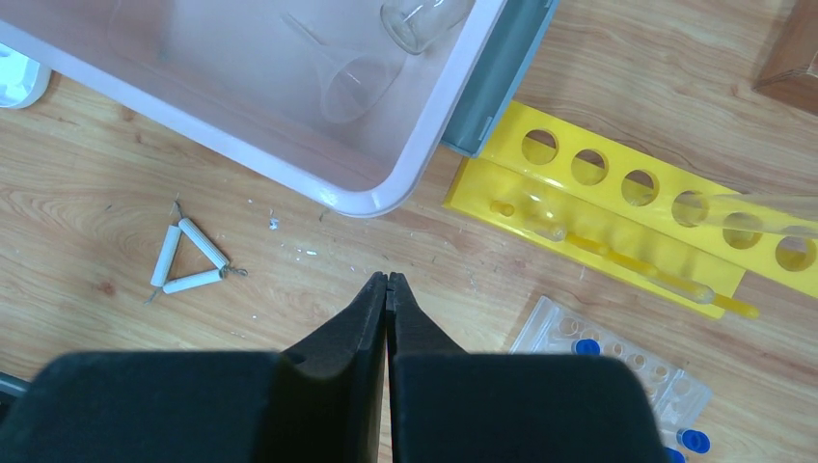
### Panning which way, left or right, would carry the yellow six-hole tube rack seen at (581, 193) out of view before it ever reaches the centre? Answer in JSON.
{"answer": "left"}

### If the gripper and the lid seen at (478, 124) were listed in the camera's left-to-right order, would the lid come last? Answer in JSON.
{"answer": "yes"}

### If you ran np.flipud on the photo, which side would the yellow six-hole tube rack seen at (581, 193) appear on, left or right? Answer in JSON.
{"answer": "right"}

